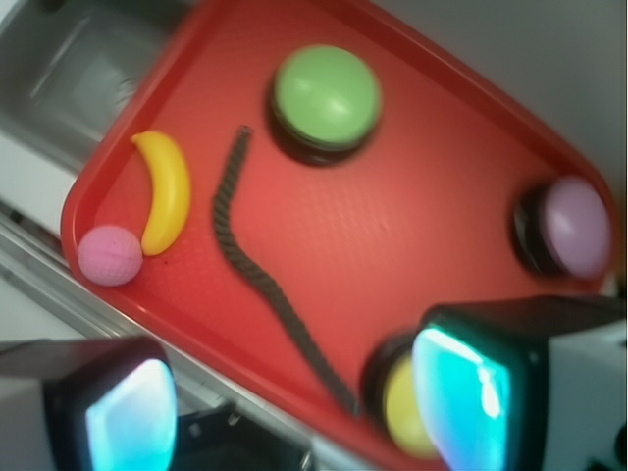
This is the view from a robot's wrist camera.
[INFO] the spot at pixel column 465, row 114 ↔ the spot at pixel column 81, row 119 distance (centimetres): 30.7
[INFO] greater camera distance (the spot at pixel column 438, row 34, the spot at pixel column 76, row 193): spot at pixel column 438, row 34
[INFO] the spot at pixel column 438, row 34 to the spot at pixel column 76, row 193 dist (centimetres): 30.9
